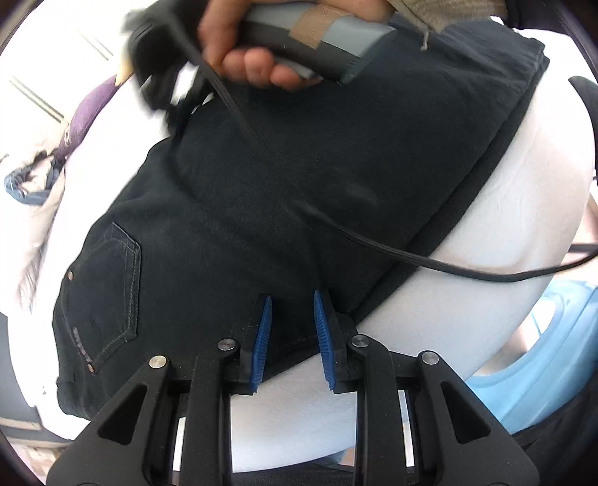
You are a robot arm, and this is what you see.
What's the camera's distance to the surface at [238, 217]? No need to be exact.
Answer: The camera is 0.12 m from the surface at [238, 217].
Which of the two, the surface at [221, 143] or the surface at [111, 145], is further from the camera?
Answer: The surface at [111, 145].
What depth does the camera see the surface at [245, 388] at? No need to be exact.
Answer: Roughly 0.06 m.
